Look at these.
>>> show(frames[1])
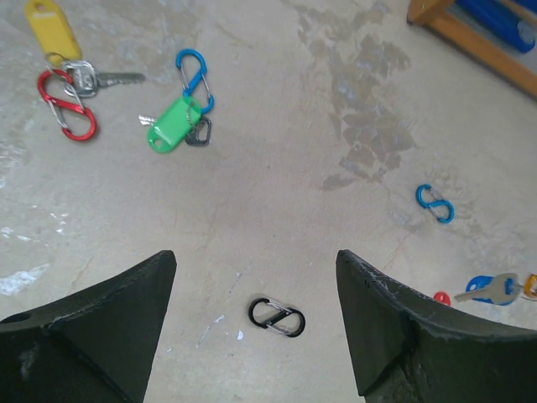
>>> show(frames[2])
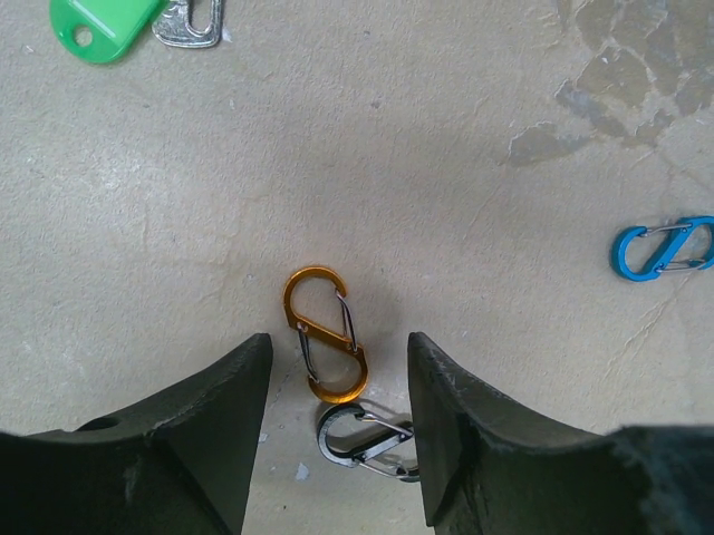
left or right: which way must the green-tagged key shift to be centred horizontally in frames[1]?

right

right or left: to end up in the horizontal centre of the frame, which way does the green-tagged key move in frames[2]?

right

